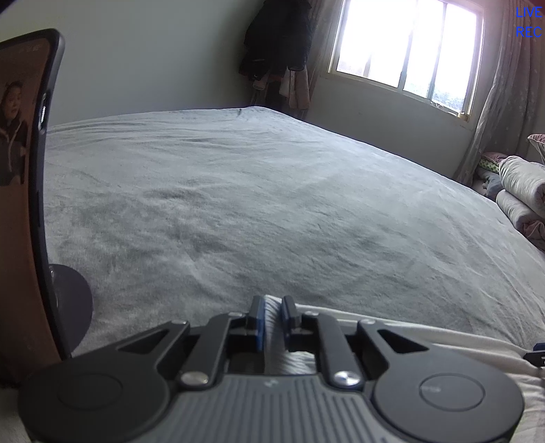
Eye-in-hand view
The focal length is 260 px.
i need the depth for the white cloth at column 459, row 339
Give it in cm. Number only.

15.1

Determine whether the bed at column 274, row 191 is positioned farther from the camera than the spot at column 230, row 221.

yes

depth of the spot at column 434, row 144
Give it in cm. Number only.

192.0

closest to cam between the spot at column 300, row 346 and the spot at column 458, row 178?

spot at column 300, row 346

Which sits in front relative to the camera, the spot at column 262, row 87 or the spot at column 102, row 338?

spot at column 102, row 338

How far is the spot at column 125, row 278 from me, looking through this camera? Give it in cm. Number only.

15.4

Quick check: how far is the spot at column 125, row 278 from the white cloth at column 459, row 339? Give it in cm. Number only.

25.6

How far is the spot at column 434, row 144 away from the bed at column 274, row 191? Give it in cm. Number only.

223.2

